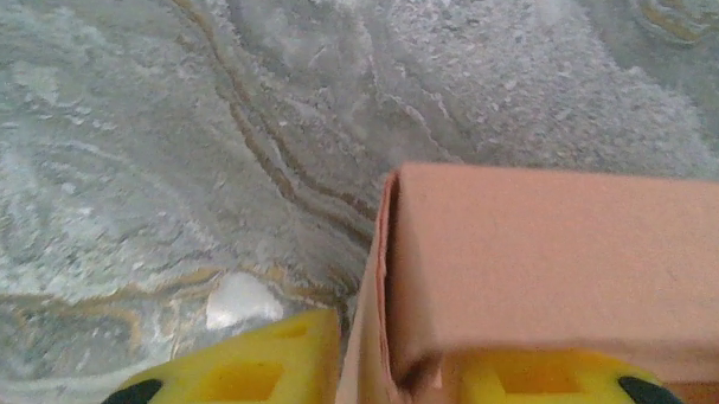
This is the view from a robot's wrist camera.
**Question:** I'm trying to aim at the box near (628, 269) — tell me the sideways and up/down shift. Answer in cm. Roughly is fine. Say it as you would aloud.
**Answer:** Right by four centimetres, up by two centimetres.

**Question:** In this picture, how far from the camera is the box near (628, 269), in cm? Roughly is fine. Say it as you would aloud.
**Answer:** Eight centimetres.

